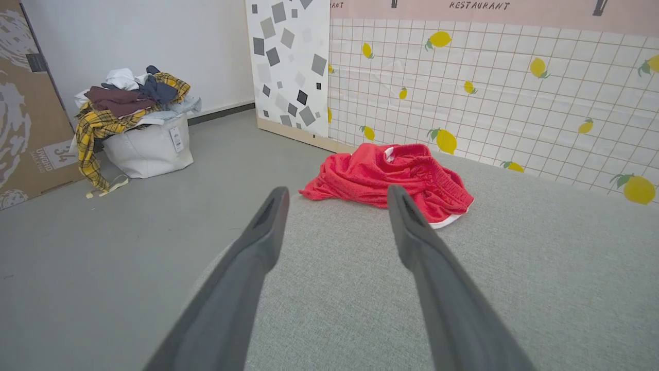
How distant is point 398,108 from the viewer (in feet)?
3.457

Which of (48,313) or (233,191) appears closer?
(48,313)

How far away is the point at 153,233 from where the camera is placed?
0.851 meters

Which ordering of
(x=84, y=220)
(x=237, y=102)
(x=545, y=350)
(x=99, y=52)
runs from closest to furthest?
(x=545, y=350) → (x=84, y=220) → (x=99, y=52) → (x=237, y=102)

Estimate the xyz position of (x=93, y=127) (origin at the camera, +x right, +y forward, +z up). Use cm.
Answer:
(-85.7, 90.8, 18.1)

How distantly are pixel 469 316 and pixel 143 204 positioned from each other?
3.893ft

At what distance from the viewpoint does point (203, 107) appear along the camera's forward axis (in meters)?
1.708

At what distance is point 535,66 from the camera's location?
748mm

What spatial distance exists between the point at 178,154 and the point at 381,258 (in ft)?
3.847

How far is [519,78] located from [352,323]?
92.6 centimetres

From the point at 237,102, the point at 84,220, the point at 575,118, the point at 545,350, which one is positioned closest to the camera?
the point at 545,350

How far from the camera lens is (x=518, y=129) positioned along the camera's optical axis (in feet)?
2.753

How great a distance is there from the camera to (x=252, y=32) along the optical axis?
1304 mm

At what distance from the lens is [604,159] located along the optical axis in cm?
73.1

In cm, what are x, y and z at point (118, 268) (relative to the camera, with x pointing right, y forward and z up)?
(-61.1, 72.6, -27.1)

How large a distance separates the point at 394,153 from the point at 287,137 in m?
1.167

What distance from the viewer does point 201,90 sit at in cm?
165.5

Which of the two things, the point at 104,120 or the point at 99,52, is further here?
the point at 99,52

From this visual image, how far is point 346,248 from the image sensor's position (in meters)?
0.295

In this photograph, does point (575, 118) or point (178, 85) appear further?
point (178, 85)

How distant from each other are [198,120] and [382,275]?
1.806m

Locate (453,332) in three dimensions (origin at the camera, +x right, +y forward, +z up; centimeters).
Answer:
(3.5, 6.8, -4.3)

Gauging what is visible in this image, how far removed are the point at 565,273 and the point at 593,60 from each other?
0.780 m
